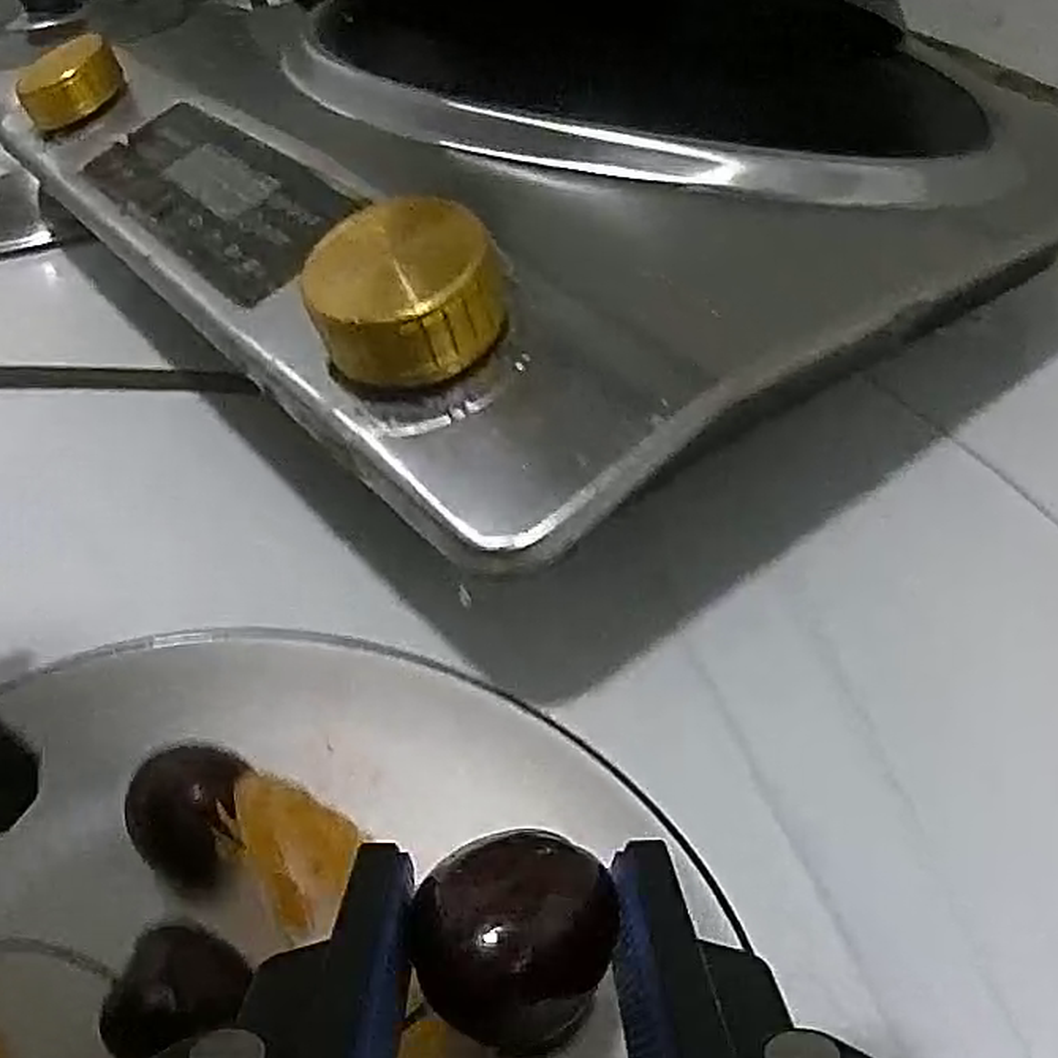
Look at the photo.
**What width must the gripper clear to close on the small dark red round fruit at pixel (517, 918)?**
Around 24 mm.

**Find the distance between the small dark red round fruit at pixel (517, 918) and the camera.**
Around 105 mm.

